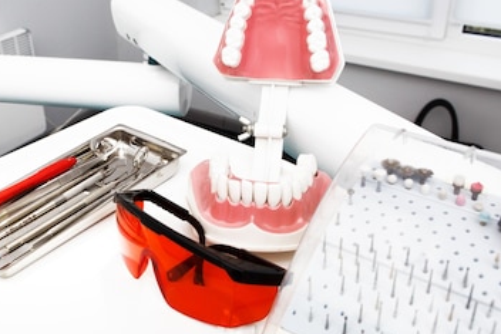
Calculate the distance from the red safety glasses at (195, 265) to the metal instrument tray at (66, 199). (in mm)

Close to 162 mm.

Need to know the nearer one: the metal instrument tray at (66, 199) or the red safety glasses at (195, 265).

Should be the red safety glasses.

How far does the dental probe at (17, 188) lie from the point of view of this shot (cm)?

The camera is 54.7 cm from the dental probe at (17, 188).

